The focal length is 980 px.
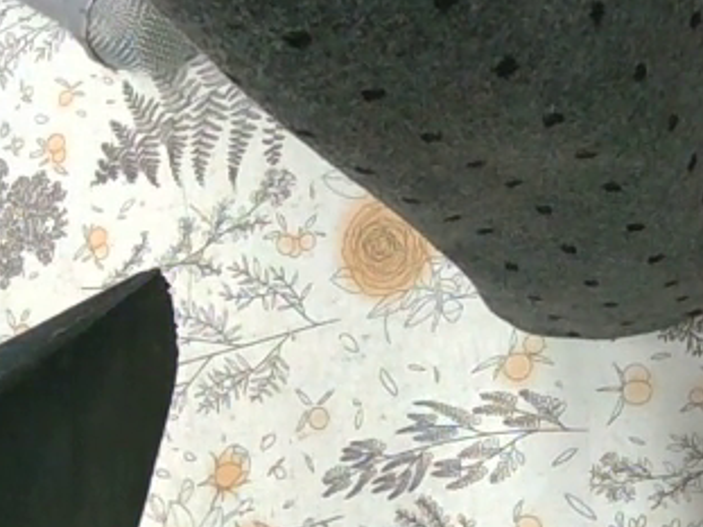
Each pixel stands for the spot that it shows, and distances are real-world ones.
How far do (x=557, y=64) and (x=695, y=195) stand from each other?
0.083 m

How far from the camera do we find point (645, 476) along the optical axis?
0.358 m

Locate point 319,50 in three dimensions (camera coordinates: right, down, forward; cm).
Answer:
(-0.4, -3.1, 14.0)

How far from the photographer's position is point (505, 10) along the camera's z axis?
149 millimetres

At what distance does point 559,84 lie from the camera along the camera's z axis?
0.168 meters

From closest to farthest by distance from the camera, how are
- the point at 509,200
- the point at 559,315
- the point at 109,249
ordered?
the point at 509,200 → the point at 559,315 → the point at 109,249

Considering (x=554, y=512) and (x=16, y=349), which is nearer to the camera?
(x=16, y=349)

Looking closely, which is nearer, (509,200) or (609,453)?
(509,200)

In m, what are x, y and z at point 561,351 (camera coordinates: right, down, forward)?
(0.082, 0.034, 0.378)

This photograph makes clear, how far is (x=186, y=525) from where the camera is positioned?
44.3 cm

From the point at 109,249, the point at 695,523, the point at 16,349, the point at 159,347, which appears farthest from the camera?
the point at 109,249

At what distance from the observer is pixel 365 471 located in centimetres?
40.9

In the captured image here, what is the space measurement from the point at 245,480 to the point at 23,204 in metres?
0.190

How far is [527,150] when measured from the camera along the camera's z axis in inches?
7.32

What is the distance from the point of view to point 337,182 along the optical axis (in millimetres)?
434

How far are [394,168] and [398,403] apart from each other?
23.3 cm

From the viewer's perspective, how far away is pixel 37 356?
111mm

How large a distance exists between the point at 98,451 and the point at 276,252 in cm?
32.1

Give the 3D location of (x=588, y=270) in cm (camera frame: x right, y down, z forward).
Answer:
(6.3, 0.2, 25.5)

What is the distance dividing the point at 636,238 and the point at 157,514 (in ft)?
0.945

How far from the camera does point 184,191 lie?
1.544 ft

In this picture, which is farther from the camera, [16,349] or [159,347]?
[159,347]

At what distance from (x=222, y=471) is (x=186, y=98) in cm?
17.5
